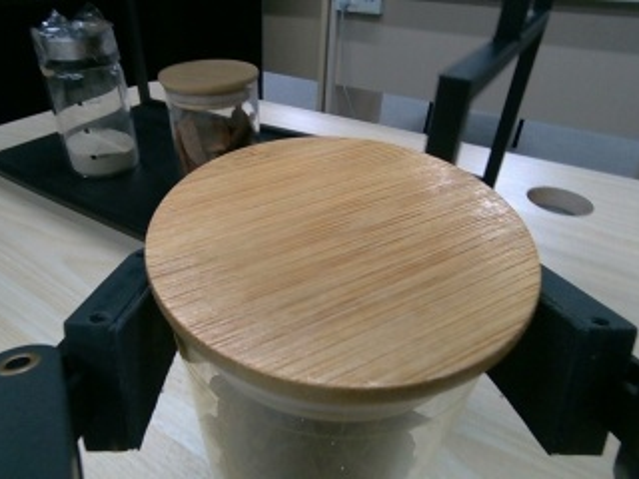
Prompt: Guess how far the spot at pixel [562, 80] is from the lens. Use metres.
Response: 1.393 metres.

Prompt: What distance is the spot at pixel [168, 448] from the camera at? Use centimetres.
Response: 17.4 centimetres.

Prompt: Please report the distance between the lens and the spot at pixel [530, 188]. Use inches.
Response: 15.3 inches.

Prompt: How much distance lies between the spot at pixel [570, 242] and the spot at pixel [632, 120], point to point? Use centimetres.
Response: 132.9 centimetres.

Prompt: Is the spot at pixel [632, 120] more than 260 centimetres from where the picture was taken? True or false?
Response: False.

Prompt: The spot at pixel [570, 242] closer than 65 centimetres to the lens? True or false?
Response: True.

